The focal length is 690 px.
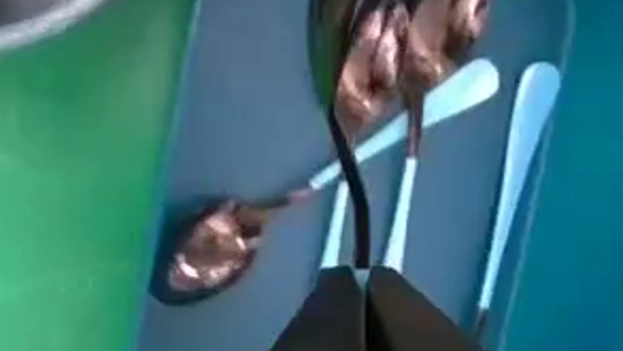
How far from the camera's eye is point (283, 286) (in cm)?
28.2

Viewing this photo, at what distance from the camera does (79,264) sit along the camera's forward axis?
0.858 feet

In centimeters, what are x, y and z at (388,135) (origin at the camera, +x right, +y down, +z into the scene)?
(3.1, -1.7, 29.1)

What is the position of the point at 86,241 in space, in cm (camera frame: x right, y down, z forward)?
(-8.7, 2.5, 26.2)

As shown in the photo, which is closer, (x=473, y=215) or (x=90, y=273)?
(x=90, y=273)

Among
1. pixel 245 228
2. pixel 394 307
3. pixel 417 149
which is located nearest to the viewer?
pixel 394 307

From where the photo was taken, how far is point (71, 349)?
0.263 metres

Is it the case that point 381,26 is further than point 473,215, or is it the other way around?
point 473,215

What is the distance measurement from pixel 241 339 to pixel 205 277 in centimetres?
4.4

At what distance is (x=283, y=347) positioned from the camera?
0.248ft

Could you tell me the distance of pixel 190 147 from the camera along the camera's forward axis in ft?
0.880

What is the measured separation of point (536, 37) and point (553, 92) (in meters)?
0.026

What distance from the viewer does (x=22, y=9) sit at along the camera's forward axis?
24.0 centimetres

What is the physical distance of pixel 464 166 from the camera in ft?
1.009

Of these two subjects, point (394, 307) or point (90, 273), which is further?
point (90, 273)

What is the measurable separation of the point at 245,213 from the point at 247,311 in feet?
0.149

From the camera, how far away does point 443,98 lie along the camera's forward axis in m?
0.299

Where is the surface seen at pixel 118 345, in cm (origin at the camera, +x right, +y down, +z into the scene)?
(-7.7, 6.8, 26.9)

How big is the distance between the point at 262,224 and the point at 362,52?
0.075 meters

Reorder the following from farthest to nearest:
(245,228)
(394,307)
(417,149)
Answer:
1. (417,149)
2. (245,228)
3. (394,307)

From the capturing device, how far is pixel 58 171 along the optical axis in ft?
0.841

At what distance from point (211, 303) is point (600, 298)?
157 millimetres

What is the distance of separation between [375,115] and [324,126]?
22mm
